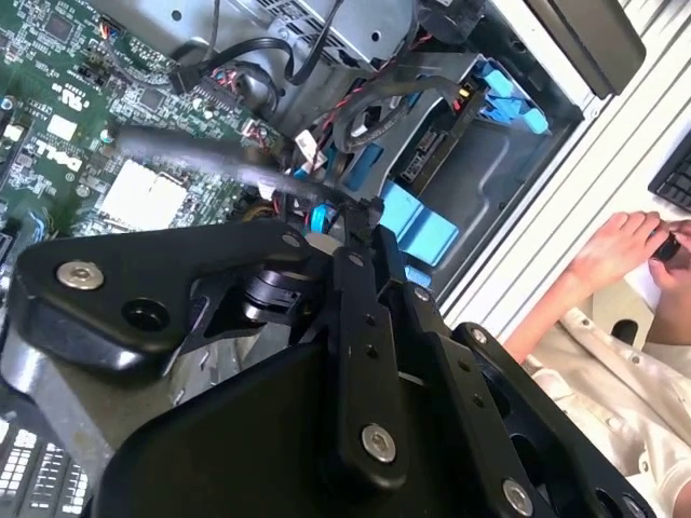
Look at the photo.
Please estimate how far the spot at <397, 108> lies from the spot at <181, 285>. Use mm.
178 millimetres.
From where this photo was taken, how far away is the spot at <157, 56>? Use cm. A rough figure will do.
27 centimetres.
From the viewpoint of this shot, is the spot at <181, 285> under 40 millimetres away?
No.
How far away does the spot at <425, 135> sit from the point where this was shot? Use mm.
217 millimetres.
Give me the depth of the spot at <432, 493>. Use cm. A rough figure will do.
7 centimetres.
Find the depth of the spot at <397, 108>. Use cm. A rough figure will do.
22 centimetres.
